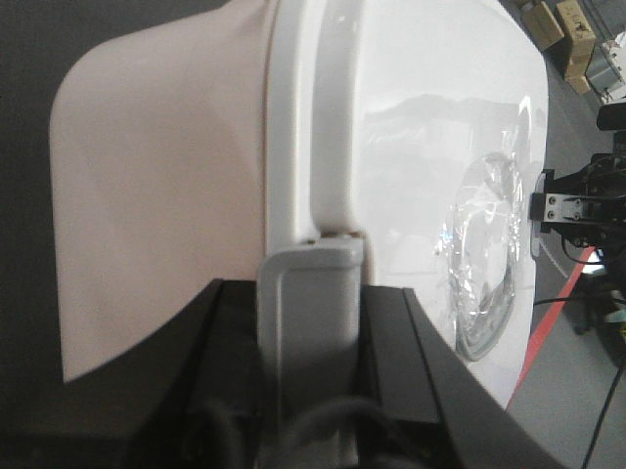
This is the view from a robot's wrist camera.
The spot at pixel column 21, row 178 from the grey latch @ column 311, row 275, distance? Round it.
=> Around 27 cm.
Range to the spot at pixel column 202, row 308? Round it.
=> Around 10 cm.
Has the grey latch @ column 311, row 275 got more than 20 cm of space between it and the camera?
=> No.
